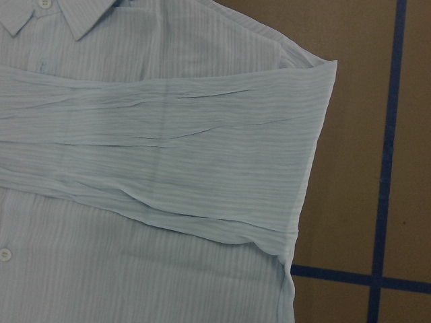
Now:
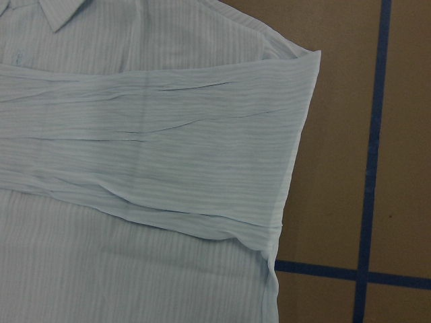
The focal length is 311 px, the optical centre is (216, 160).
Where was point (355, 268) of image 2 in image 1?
[369, 273]
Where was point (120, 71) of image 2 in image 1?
[140, 79]
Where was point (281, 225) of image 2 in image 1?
[297, 230]
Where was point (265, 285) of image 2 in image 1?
[281, 289]
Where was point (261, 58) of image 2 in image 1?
[278, 67]
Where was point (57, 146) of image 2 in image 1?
[79, 151]
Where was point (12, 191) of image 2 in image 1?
[36, 194]
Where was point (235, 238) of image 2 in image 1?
[252, 243]
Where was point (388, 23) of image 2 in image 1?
[403, 33]
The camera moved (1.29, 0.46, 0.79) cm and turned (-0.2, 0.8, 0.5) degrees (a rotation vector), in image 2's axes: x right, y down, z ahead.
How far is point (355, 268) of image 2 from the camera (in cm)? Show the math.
Match in image 1: (369, 273)
Lens distortion: small
Without the rotation = (369, 273) rotated by (0.2, -0.8, -0.5) degrees = (364, 270)
Disparity in x = 364 − 355 = 9 px, too small to triangulate
Depth by eye ≈ 28.3 cm
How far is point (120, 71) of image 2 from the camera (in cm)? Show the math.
Match in image 1: (140, 79)
Lens distortion: small
Without the rotation = (140, 79) rotated by (0.2, -0.8, -0.5) degrees = (135, 78)
Disparity in x = 135 − 120 = 15 px
Pixels from centre = 135 − 216 = -81 px
Depth = (focal length × move right − pixels from centre × move ahead) / disparity = (311 × 1.29 − (-81) × 0.79) / 15 = (401.19 − (-63.99)) / 15 = 465.18 / 15 = 31.0 cm
